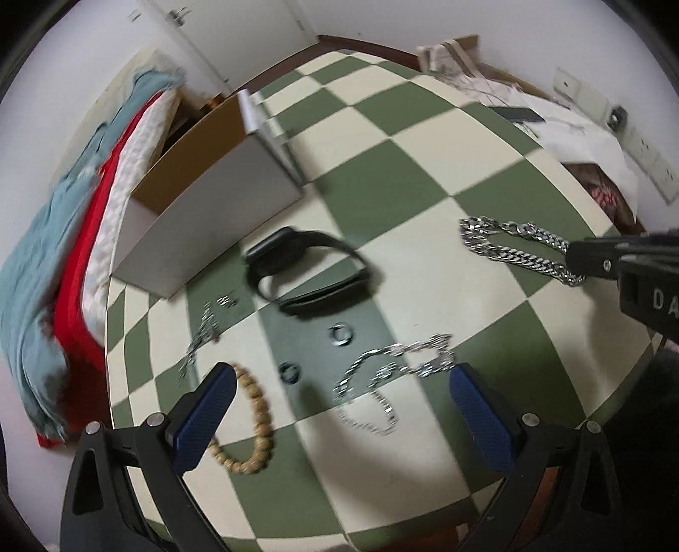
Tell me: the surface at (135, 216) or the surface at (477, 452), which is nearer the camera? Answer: the surface at (477, 452)
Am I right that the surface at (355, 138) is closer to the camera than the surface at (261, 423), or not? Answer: no
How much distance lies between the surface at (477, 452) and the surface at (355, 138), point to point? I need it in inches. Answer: 9.1in
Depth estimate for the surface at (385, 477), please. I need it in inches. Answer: 4.2in
